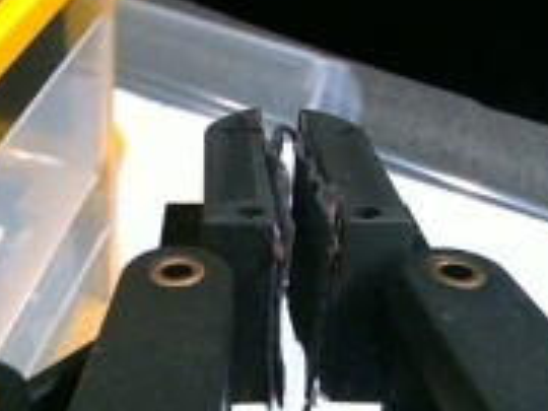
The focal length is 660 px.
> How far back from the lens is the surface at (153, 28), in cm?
About 19.5 centimetres.
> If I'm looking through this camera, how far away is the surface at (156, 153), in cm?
Roughly 41.9 centimetres.
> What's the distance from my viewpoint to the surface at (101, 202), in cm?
Its depth is about 24.6 centimetres.
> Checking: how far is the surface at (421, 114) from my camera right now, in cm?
Estimated at 138.5 centimetres.
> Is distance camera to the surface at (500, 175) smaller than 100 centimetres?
no
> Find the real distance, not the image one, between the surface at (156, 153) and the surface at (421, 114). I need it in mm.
My estimate is 1049 millimetres.
